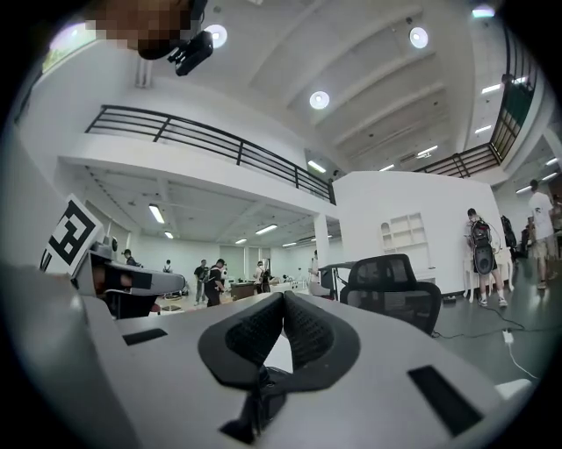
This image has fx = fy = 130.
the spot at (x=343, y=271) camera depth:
241 centimetres
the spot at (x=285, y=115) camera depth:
404 centimetres
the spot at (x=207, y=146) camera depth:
237 centimetres
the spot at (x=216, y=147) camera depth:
249 centimetres
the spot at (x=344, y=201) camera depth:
406 centimetres
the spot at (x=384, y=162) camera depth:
517 centimetres
